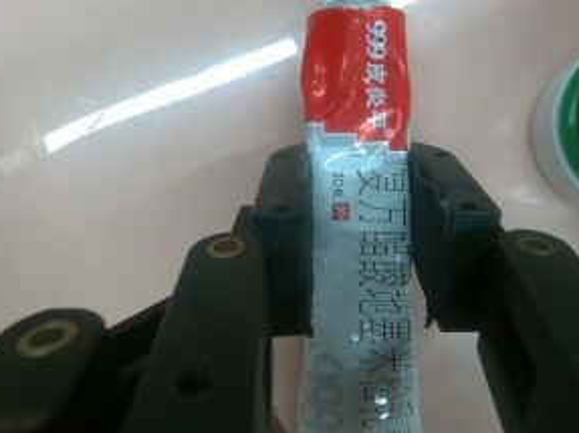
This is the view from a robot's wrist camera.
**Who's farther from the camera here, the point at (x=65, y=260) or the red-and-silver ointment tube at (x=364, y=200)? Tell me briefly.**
The point at (x=65, y=260), by depth.

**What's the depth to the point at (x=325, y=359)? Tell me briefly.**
That's 3.7 in.

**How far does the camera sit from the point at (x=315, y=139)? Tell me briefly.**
Maybe 3.6 in.

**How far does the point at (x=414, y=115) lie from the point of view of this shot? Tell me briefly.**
Somewhere near 4.2 in.

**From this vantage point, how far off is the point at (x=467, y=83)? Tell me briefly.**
Roughly 4.1 in from the viewpoint.

